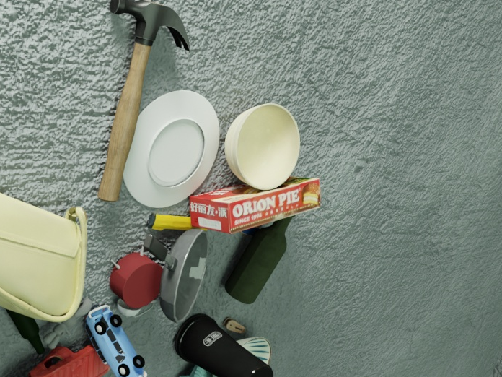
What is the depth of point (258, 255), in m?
1.31
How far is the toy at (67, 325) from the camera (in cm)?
113.4
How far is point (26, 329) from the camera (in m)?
1.08
